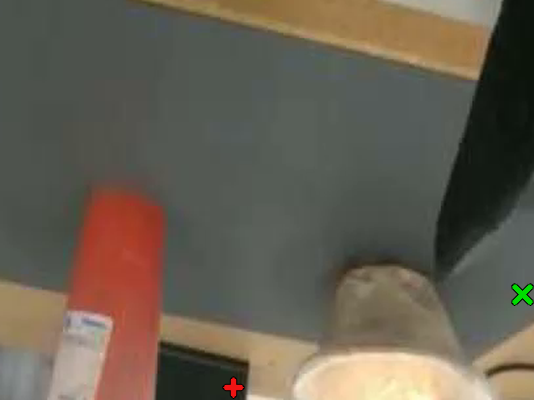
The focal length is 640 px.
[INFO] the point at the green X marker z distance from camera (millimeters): 489
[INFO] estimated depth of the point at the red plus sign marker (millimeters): 750
